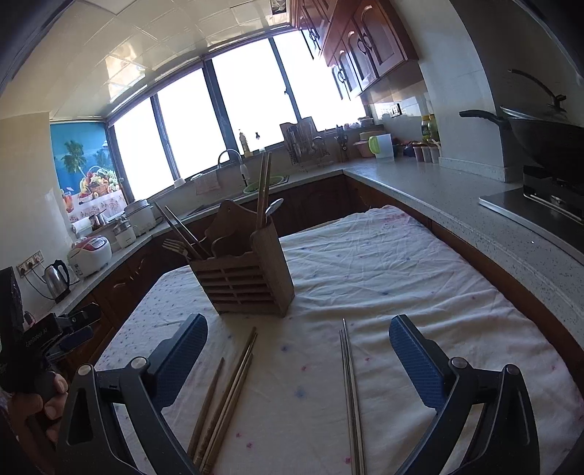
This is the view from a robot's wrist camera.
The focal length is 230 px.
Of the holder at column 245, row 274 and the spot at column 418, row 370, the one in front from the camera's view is the spot at column 418, row 370.
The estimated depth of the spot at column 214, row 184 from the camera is 180 centimetres.
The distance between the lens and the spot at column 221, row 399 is 21 centimetres.
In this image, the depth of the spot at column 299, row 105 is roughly 173 centimetres.
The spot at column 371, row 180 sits 79 centimetres from the camera.
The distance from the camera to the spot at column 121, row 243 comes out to 135 centimetres.
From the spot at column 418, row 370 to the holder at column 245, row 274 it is 28 centimetres.
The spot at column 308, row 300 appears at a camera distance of 35 centimetres.
